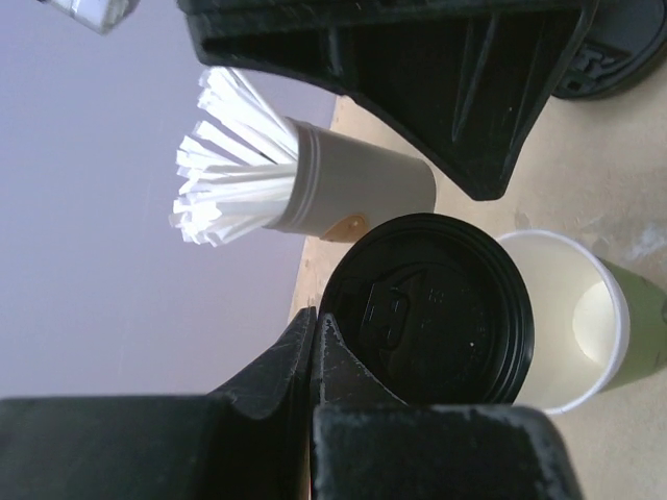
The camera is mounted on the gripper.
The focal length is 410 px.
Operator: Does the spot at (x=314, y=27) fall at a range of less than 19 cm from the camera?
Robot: Yes.
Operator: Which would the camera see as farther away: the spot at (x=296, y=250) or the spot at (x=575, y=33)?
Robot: The spot at (x=296, y=250).
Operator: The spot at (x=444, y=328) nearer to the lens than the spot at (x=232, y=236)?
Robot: Yes.
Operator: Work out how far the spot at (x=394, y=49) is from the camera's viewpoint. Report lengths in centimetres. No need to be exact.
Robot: ~12 cm.
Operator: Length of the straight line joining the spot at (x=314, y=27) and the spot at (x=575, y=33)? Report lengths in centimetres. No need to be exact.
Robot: ~7 cm.
